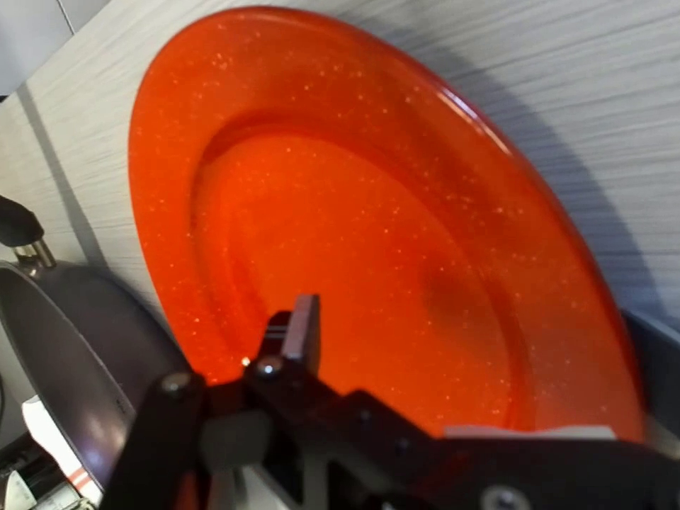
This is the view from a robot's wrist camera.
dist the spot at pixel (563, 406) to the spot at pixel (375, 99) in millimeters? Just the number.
108
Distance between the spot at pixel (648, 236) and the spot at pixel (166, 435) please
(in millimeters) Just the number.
122
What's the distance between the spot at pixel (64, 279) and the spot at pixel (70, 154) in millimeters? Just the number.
90
